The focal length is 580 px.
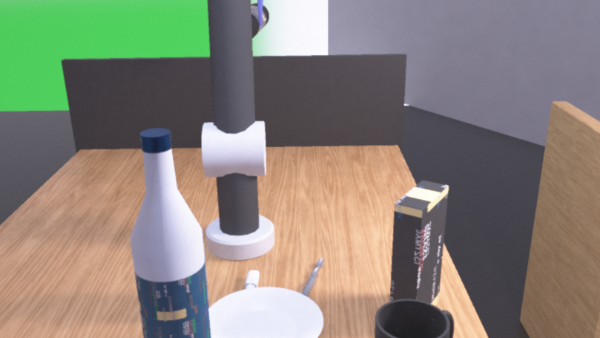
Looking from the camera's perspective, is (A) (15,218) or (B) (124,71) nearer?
(A) (15,218)

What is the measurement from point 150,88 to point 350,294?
80.3 cm

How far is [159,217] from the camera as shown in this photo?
598mm

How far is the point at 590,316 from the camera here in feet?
5.61

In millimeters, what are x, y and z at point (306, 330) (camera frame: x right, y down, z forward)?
(9, 208, 754)

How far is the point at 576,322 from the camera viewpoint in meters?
1.80

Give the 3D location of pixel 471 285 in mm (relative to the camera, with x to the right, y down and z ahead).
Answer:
(739, 502, 2518)

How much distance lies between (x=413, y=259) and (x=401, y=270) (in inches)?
1.00

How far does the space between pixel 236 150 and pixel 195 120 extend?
1.910ft

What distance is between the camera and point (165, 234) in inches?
23.53

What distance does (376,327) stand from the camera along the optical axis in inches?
24.18

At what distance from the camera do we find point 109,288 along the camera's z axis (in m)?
0.87

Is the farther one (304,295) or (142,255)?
(304,295)

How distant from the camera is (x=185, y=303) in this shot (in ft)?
2.05

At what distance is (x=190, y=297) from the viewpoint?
628mm

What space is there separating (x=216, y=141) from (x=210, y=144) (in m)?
0.01

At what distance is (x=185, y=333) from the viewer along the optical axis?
25.10 inches

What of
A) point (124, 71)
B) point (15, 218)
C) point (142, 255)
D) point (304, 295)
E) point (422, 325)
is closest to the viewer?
point (142, 255)

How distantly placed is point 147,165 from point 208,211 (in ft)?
1.76

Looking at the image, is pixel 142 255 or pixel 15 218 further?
pixel 15 218

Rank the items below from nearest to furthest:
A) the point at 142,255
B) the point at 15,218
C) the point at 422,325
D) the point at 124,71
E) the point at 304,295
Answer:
the point at 142,255
the point at 422,325
the point at 304,295
the point at 15,218
the point at 124,71

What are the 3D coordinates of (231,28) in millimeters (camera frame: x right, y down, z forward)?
(-101, -208, 867)

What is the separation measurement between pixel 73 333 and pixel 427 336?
1.511ft
